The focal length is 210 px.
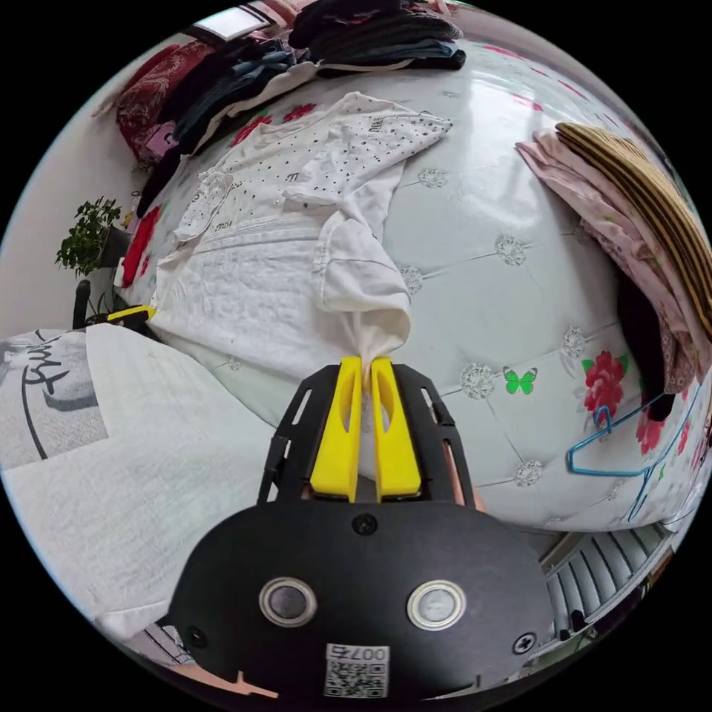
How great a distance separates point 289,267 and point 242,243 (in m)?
0.13

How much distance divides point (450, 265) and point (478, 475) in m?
0.24

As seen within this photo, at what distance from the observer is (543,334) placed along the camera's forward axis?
176 millimetres

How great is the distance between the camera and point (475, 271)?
0.20 m

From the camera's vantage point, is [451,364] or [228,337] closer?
[451,364]

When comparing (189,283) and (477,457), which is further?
(189,283)

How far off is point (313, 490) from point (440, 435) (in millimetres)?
50

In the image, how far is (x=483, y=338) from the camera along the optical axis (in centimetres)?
19.8

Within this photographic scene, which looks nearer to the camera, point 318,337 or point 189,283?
point 318,337

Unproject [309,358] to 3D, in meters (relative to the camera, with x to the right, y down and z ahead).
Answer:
(-0.060, -0.008, 0.254)

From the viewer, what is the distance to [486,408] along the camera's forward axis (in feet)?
0.65

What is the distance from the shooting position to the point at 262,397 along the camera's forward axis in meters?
0.29

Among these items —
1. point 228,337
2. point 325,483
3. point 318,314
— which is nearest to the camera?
point 325,483

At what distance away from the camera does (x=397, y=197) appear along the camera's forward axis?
21.3cm

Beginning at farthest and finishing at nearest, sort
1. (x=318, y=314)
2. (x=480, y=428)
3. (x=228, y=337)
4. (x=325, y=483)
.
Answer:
(x=228, y=337) > (x=318, y=314) > (x=480, y=428) > (x=325, y=483)

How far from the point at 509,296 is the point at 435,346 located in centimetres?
10.3

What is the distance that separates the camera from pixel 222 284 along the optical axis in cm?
30.9

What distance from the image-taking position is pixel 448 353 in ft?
0.69

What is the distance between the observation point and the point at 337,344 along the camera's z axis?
24.2 centimetres

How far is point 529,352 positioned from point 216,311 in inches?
18.37

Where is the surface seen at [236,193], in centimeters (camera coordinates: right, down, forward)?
(-25.0, -35.5, 30.0)

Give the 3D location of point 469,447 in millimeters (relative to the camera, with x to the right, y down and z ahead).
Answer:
(126, 93, 204)

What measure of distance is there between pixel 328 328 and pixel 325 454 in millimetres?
193
